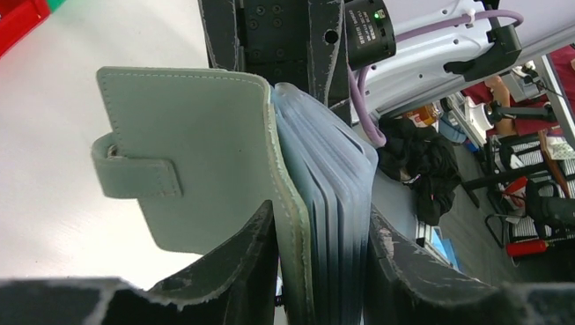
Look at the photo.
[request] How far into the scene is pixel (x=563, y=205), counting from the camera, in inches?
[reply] 141.6in
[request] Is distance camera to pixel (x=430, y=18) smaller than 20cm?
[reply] Nope
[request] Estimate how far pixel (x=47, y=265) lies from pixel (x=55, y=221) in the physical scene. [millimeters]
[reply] 46mm
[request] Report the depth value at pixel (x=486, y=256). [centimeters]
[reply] 354.8cm
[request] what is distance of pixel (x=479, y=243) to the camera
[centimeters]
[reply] 351.5cm
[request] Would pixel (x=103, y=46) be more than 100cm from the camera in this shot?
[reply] Nope
